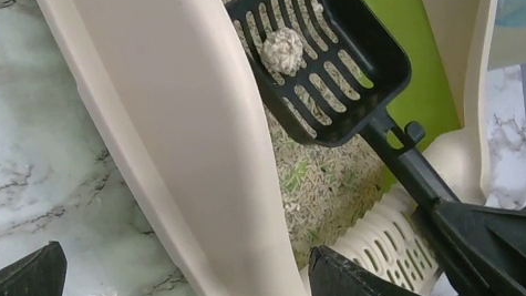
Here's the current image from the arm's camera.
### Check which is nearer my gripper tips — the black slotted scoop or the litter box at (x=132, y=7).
The litter box

